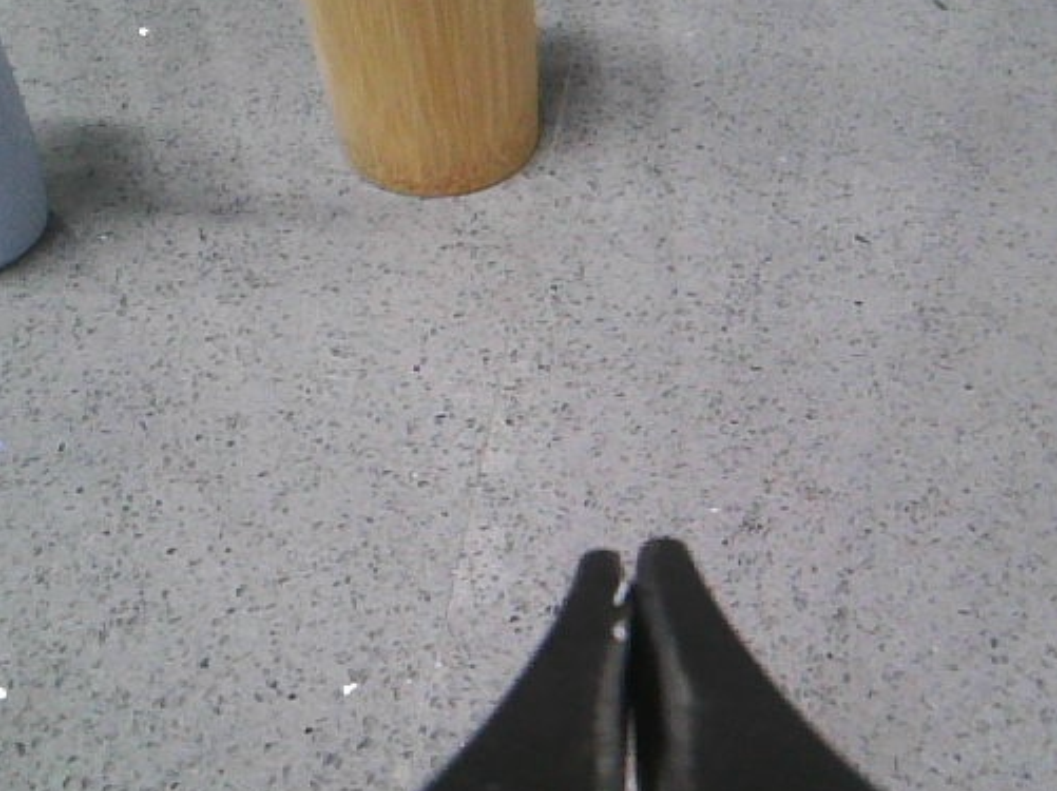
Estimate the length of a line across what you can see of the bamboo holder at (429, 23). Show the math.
Real size ≈ 7.7 cm
Opposite edges: (312, 28), (535, 20)
Apparent size = √((535 − 312)² + (28 − 20)²) = 223 px
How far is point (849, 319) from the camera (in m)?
0.36
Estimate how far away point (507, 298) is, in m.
0.36
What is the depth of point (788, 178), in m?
0.41
